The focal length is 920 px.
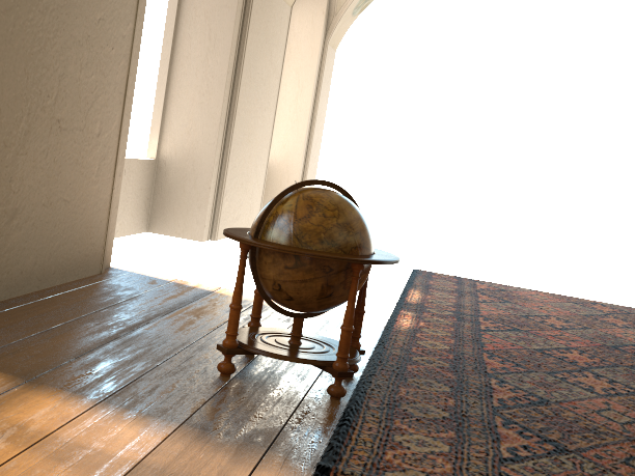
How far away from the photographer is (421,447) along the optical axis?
545 cm

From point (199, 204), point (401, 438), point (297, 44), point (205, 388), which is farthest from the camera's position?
point (297, 44)

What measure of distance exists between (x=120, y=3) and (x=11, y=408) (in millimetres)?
5242

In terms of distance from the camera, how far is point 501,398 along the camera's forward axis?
23.0 ft

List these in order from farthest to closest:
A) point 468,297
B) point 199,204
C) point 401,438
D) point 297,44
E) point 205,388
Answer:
point 297,44 → point 199,204 → point 468,297 → point 205,388 → point 401,438

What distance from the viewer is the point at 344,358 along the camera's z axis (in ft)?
20.5

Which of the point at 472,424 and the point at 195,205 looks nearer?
the point at 472,424

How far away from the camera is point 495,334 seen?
9.88 meters

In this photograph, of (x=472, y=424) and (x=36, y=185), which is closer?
(x=472, y=424)

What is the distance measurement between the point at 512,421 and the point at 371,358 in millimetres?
1549

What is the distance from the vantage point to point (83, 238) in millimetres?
9076

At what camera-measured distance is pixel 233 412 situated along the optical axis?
5.57 meters

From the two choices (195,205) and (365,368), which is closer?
(365,368)

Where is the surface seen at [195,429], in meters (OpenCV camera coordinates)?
(-0.68, 1.08, 5.12)

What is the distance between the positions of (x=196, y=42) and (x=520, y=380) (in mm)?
8103

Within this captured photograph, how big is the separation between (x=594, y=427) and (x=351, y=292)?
1992mm

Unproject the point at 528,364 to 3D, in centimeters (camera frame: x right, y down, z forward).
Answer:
(190, 115, 853)

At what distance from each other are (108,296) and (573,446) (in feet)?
14.5

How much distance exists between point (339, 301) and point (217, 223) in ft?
26.7

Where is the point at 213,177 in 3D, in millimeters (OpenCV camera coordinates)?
(-1596, -920, 13988)

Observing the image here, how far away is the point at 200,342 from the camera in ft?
23.9

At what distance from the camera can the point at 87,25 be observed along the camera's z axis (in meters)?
8.32

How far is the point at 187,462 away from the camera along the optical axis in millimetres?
4591
